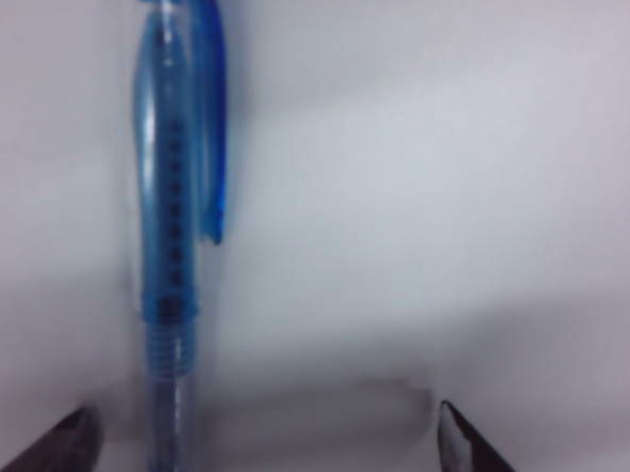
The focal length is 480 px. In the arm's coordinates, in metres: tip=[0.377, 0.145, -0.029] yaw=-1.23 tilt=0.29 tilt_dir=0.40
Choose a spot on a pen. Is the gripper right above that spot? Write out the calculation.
Pen: at (179, 85)
Where the gripper would land: (274, 373)
Gap right in the image ≈ -0.014 m
Gap up in the image ≈ 0.061 m
Image right, in the arm's axes = (cos(yaw), sin(yaw)) = (cos(-1.23), sin(-1.23)) = (0.334, -0.942)
Image up, in the arm's axes = (-sin(yaw), cos(yaw)) = (0.942, 0.334)
Move = gap right · image right + gap up · image up = -0.014 · (0.334, -0.942) + 0.061 · (0.942, 0.334) = (0.053, 0.034) m
Target = tip + move = (0.377, 0.145) + (0.053, 0.034) = (0.430, 0.179) m
Length of the move = √(0.053² + 0.034²) = 0.063 m
Lined up (within 0.02 m)? 0.063 ≥ 0.02, so no
